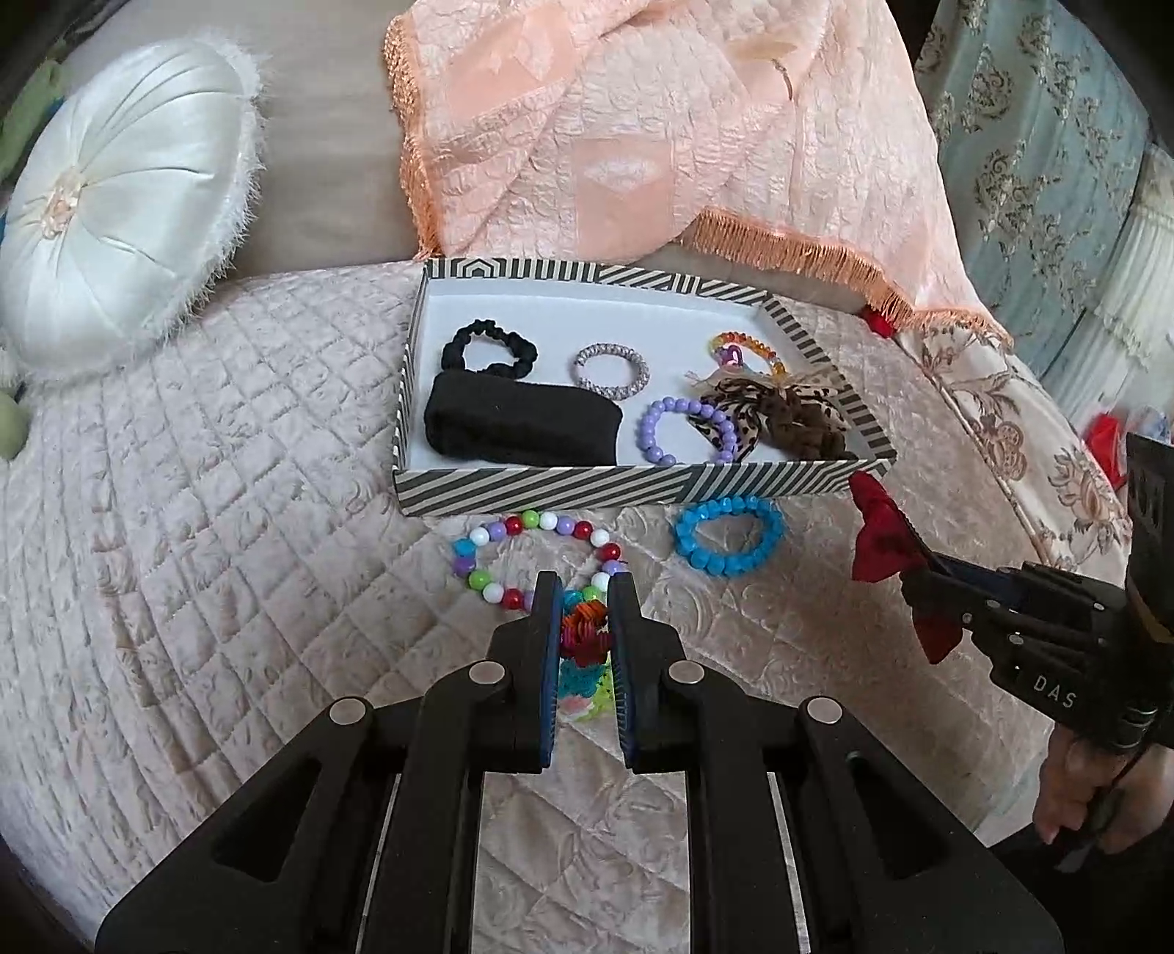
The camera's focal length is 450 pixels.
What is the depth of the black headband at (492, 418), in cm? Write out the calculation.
Physical size ≈ 10.4 cm
Endpoints: (424, 410), (616, 434)
Apparent size = √((616 - 424)² + (434 - 410)²) = 193 px
Depth = focal length · physical size / apparent size = 450 · 10.4 / 193 = 24.2 cm
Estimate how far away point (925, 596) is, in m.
0.15
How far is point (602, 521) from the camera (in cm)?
23.7
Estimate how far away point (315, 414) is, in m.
0.25
